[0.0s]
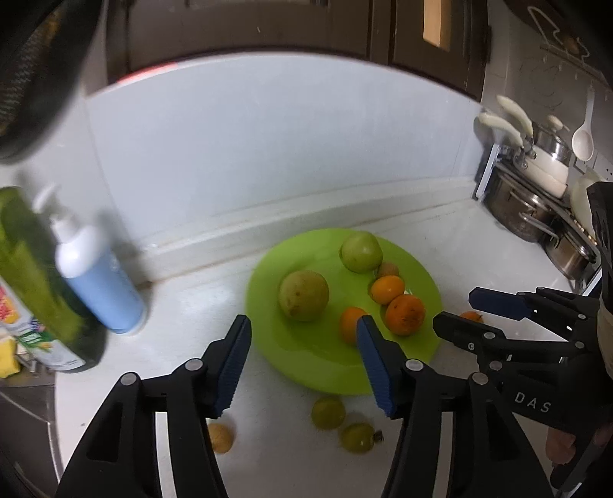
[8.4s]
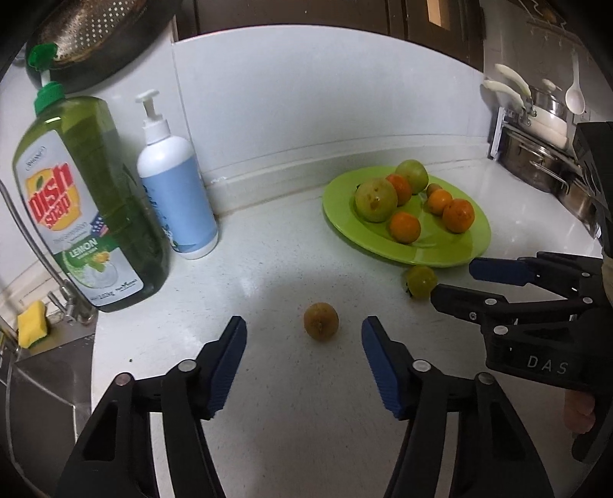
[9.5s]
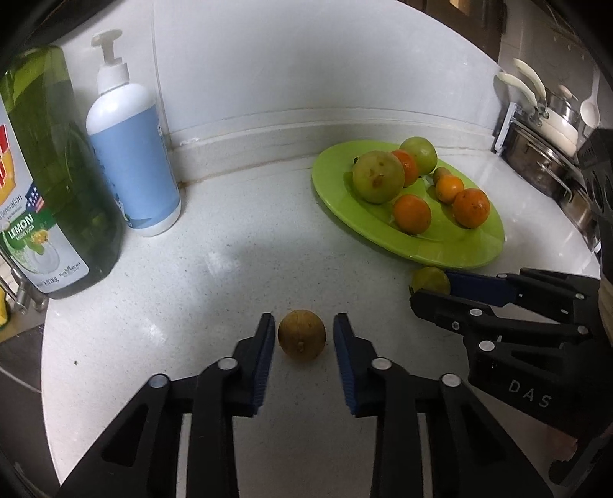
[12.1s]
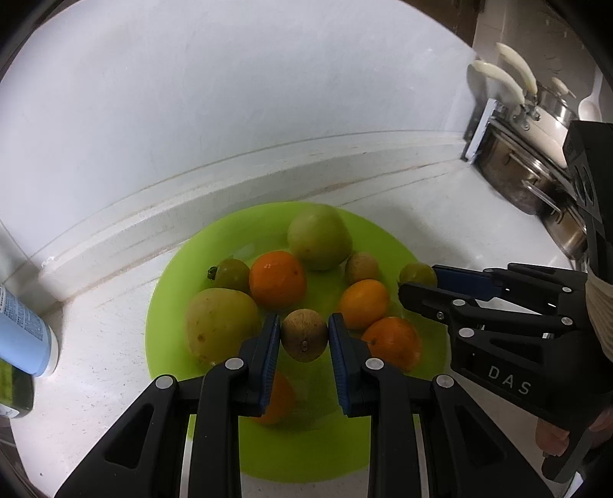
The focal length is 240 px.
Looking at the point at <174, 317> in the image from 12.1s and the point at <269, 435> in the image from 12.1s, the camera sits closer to the point at <269, 435> in the image from 12.1s.
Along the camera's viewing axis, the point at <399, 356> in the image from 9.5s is 0.128 m out.
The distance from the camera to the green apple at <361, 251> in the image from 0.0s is 0.263 m.
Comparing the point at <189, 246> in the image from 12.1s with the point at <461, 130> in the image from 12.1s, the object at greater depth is the point at <461, 130> in the image from 12.1s.
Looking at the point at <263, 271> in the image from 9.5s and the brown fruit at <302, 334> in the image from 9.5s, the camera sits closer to the brown fruit at <302, 334> in the image from 9.5s.
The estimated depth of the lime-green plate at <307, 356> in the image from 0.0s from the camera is 0.202 m.
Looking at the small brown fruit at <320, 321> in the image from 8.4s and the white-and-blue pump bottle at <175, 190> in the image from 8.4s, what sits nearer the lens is the small brown fruit.
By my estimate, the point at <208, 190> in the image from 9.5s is 0.232 m from the camera.
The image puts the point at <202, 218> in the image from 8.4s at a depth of 0.227 m.
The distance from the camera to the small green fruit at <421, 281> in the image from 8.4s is 0.177 m.
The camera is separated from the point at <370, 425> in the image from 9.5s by 0.102 m.
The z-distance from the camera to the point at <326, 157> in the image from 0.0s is 0.285 m.
